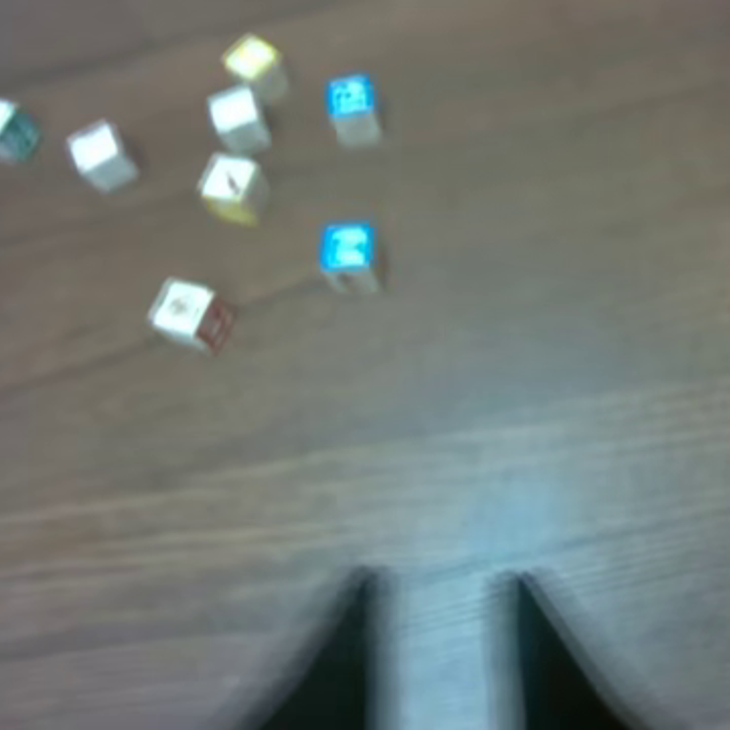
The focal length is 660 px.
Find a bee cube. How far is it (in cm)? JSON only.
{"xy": [193, 315], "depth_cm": 39.0}
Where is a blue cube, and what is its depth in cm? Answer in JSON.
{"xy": [351, 92], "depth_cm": 44.0}
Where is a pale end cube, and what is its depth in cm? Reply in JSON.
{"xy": [238, 120], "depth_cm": 44.8}
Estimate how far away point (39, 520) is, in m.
0.39
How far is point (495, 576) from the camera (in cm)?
33.7
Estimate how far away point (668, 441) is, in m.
0.35
